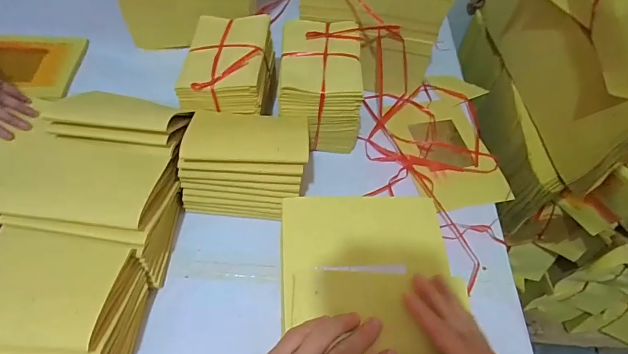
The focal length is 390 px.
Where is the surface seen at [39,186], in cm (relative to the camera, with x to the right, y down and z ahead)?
(-33.6, 1.1, 47.9)

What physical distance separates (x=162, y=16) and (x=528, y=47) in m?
0.63

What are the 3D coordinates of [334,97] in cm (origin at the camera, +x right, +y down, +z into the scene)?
(2.9, -11.2, 55.6)

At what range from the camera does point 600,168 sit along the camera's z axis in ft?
1.81

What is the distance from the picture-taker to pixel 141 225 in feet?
1.45

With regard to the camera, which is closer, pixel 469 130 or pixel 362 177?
pixel 362 177

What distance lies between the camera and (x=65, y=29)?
0.83m

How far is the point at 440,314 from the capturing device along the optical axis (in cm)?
33.1

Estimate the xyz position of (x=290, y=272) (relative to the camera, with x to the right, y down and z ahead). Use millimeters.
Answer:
(-22, 89, 365)

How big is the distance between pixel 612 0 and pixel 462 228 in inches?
13.50

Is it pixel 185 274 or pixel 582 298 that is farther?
pixel 582 298

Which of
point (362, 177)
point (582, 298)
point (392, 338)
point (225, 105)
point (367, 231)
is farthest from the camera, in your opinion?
point (582, 298)

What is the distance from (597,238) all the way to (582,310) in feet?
1.83

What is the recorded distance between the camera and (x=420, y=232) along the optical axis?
385 mm

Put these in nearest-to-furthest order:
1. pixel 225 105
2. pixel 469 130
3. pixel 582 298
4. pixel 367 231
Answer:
pixel 367 231, pixel 225 105, pixel 469 130, pixel 582 298

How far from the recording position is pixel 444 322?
1.064 feet

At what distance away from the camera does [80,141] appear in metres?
0.53

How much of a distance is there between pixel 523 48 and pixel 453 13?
0.979ft

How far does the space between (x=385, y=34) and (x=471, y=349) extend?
1.623ft

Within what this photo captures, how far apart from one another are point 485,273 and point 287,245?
324 mm

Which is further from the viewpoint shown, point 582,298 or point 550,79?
point 582,298

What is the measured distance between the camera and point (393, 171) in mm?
634

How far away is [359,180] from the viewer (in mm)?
628
